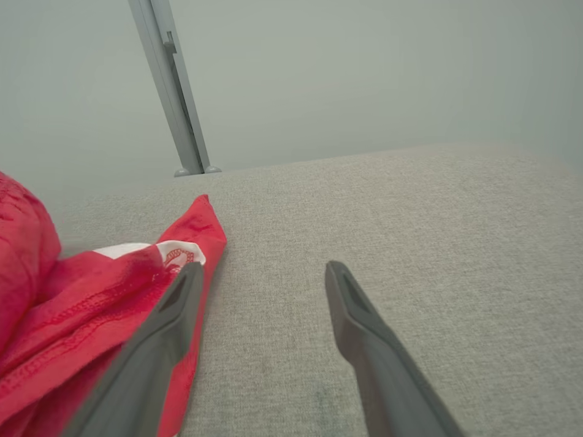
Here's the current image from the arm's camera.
Input: is the surface at (489, 406) nearer to camera compared to the surface at (78, 221)
Return a boolean.
Output: True
Input: Depth of the surface at (50, 177) minus depth of the surface at (206, 58)?
Output: ~0.095 m
Input: What is the true 3D distance from the surface at (489, 406) to the surface at (50, 177)?
Output: ~0.877 m
Input: What's the depth of the surface at (16, 63) in this frame?
Output: ~0.542 m
Input: How much distance separates the camera from the surface at (156, 163)?
Output: ~0.686 m
Input: Would the surface at (520, 21) be more than 1.2 m from the camera in this shot? Return a boolean.
Output: False
